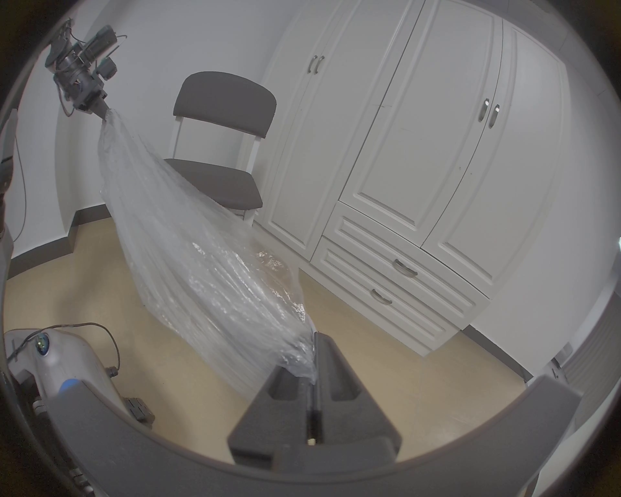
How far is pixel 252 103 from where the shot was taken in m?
0.497

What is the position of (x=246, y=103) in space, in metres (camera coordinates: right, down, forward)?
(-0.242, -0.551, 0.490)

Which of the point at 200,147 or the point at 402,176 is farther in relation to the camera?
the point at 200,147

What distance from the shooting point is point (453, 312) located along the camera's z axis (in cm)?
55.1

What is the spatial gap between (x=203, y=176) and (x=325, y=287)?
29.91 inches

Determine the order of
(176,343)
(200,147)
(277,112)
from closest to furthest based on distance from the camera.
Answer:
(176,343) → (277,112) → (200,147)

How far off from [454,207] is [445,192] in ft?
0.213

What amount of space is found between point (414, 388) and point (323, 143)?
1.165m

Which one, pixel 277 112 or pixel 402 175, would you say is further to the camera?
pixel 277 112

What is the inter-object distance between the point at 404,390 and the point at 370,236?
2.207ft

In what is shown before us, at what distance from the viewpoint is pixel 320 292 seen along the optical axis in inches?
34.21

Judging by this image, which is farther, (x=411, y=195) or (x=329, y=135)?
(x=329, y=135)

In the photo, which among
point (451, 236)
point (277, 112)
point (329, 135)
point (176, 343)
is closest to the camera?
point (176, 343)

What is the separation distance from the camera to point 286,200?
0.887 meters

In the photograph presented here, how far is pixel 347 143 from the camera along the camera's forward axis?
63.7 centimetres

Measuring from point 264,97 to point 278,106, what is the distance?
314mm

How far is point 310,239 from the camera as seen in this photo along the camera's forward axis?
867mm

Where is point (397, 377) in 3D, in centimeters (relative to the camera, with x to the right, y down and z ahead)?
(37.0, 54.8, 55.6)

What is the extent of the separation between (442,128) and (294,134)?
0.662 m

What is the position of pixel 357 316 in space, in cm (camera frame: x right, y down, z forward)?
(24.1, 34.7, 80.9)

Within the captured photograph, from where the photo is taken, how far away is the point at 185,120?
73.0cm

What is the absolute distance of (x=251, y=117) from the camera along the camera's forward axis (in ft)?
1.728

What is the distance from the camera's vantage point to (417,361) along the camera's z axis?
0.655 metres
